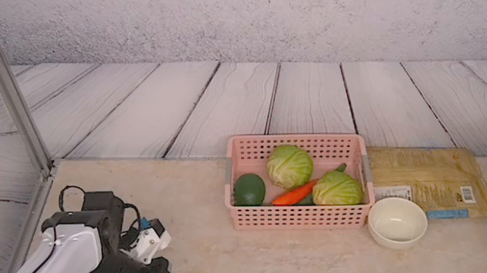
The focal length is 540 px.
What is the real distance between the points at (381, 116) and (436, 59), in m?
0.169
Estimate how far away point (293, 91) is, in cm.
112.7
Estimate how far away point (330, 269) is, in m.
1.050
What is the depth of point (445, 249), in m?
1.082
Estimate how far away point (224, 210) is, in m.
1.058
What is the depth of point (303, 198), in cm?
113.9
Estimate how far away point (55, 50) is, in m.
1.058
